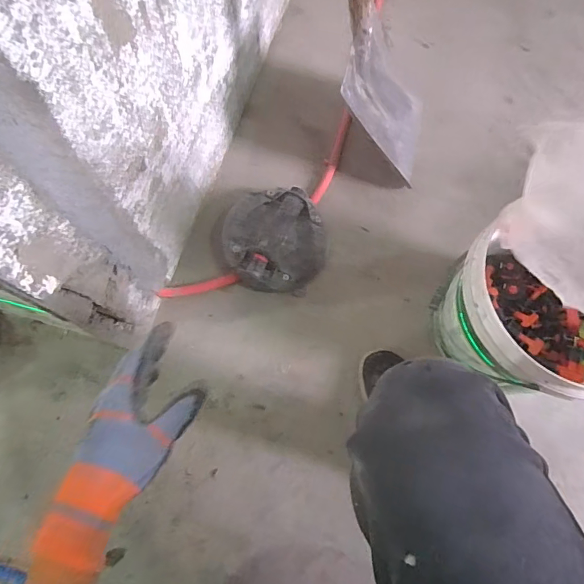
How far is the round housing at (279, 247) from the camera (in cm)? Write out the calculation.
Opposite edges: (219, 241), (327, 242)
Real span ~ 19.0 cm
Span in the image = sqrt((327 - 219)**2 + (242 - 241)**2) = 108 px
Focal length ~ 430 px
Distance from the camera = focal length * real span / span in the image = 430 * 19.0 / 108 = 75.6 cm
